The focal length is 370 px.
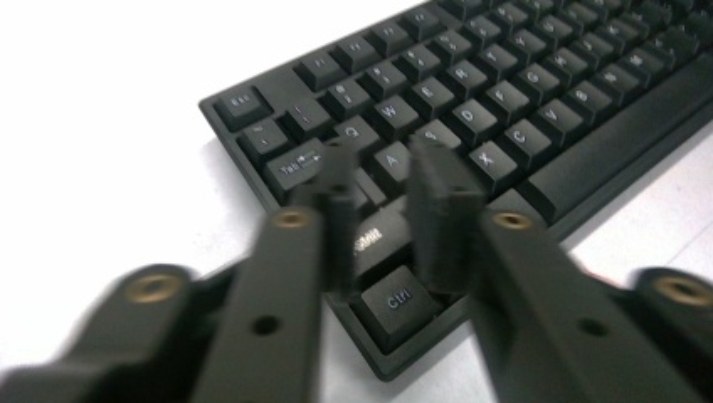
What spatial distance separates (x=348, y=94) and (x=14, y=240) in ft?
0.450

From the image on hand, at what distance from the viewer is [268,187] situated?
0.131 m

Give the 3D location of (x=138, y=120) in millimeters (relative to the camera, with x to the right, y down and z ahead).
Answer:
(-100, -37, 166)

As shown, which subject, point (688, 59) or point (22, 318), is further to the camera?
point (688, 59)

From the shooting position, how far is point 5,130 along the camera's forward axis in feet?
0.535

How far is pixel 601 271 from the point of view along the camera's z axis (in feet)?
0.423

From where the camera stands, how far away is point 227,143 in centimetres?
13.7

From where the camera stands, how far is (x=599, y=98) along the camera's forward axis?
14.7cm

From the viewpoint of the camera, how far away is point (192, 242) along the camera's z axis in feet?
0.442

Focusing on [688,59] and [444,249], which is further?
[688,59]

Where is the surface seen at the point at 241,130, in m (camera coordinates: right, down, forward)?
(-0.045, -0.028, 0.142)

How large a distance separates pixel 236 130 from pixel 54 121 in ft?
0.314

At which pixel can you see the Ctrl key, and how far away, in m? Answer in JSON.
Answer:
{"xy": [399, 298], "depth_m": 0.106}

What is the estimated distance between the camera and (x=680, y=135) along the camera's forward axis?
0.144 meters

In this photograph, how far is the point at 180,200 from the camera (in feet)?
0.473

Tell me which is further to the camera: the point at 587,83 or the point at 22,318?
the point at 587,83

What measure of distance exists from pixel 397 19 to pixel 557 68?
0.075 m

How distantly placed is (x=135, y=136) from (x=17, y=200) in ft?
0.161
